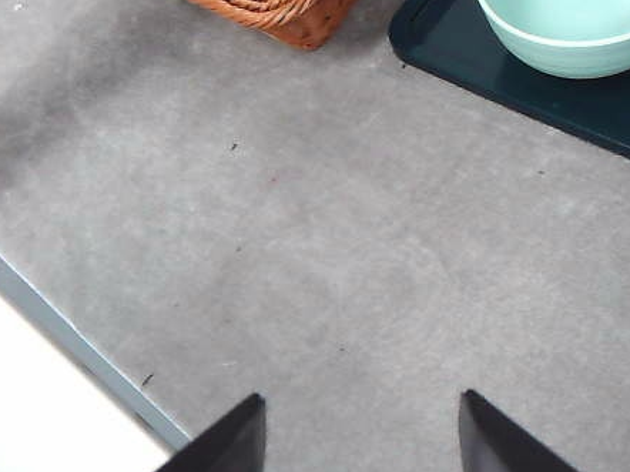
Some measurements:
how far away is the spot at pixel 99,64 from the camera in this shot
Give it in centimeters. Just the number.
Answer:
52.2
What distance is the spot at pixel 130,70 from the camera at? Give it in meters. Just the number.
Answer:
0.505
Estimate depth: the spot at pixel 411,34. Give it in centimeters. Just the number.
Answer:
41.6
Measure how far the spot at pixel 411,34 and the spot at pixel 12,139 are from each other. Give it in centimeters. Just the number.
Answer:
31.7
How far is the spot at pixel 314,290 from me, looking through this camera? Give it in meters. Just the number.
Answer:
0.361
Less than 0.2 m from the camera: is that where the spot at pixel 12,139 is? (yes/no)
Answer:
no
